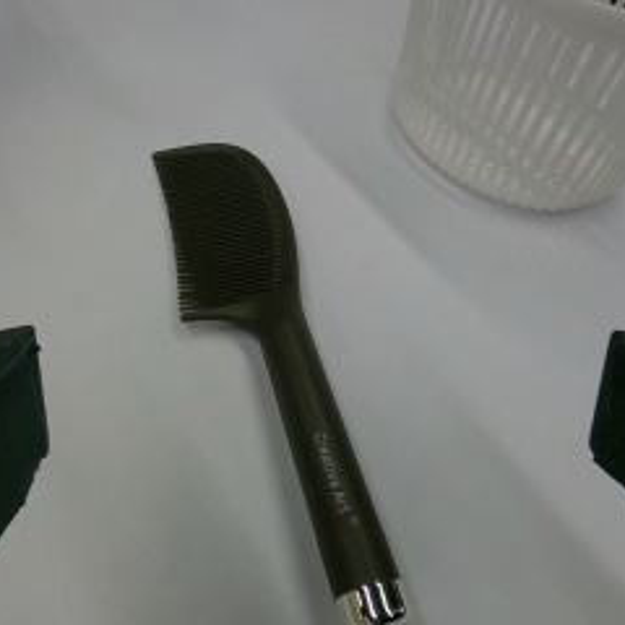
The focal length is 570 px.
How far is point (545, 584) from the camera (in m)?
0.17
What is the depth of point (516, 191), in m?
0.26
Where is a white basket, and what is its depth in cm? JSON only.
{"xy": [548, 84], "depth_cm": 21.5}
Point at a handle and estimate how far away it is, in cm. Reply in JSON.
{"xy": [358, 555], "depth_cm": 14.7}
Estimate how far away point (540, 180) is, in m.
0.25
